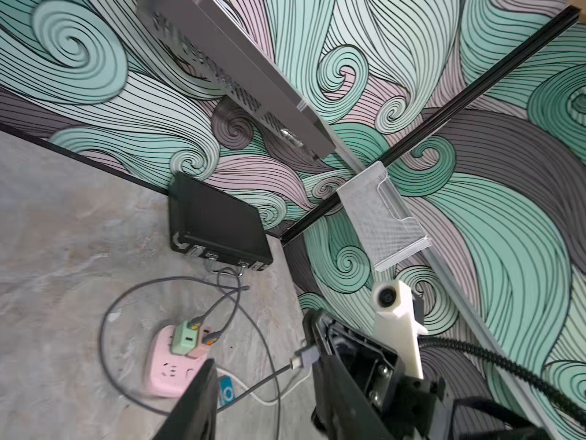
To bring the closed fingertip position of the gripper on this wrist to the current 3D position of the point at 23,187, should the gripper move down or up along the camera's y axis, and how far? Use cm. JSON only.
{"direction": "up", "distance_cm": 10.4}

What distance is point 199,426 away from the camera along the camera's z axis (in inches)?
2.65

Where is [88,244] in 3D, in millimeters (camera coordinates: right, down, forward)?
(-370, 42, 410)

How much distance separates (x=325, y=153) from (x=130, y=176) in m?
0.474

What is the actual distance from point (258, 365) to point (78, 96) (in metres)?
0.640

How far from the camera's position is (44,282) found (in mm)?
335

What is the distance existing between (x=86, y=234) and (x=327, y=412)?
1.679ft

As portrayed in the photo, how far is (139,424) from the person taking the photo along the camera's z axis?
33.5 centimetres

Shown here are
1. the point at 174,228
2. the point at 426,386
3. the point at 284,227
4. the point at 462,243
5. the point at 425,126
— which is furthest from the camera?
the point at 284,227

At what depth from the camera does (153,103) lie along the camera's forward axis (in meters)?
0.501

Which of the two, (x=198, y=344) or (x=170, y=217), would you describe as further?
(x=170, y=217)

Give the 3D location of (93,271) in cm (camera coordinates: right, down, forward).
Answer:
(-34.6, 8.3, 39.5)

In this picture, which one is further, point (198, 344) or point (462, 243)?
point (462, 243)

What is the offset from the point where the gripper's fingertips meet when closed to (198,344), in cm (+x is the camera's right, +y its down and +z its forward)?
(-14.9, 14.1, 29.8)

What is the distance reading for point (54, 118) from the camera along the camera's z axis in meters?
0.448

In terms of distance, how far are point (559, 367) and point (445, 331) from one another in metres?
0.184

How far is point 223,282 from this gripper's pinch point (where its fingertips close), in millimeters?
551

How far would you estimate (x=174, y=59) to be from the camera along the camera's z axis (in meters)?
0.459

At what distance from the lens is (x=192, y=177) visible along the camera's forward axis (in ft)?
2.122

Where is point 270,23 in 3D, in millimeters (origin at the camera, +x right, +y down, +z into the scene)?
(-44, -345, 466)

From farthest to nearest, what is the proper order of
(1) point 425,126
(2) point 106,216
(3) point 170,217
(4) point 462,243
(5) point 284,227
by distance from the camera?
(5) point 284,227 > (1) point 425,126 > (4) point 462,243 > (3) point 170,217 > (2) point 106,216

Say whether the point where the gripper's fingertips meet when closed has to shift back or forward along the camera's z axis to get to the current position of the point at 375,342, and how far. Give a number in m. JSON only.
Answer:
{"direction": "forward", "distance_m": 0.110}

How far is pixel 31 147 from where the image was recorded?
42.1 centimetres

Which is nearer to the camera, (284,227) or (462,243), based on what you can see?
(462,243)

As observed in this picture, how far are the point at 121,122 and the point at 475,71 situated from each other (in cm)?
89.4

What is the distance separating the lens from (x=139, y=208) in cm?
53.3

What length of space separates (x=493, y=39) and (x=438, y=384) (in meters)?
0.792
